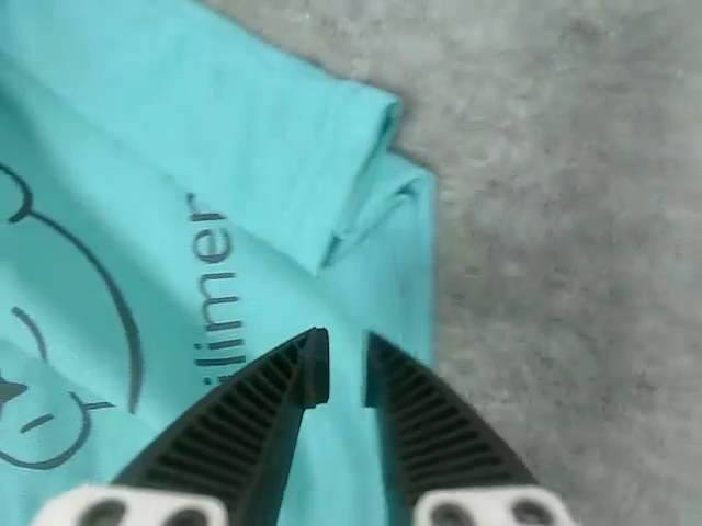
Seen from the camera, which is farther off, the doubled-over short sleeve @ (362, 164) or the surface at (255, 464)?
Answer:
the doubled-over short sleeve @ (362, 164)
How far off is the surface at (399, 55) from the doubled-over short sleeve @ (362, 164)? A rough figure will do.
Answer:
42 millimetres
Give me the depth of the surface at (578, 354). A rough figure will do.
Answer:
179 millimetres
What's the range from the camera to the surface at (260, 83)? A rough figure will do.
Answer:
160 millimetres
How far does the camera sit from the surface at (12, 173)? A rough figure will do.
Answer:
149 millimetres
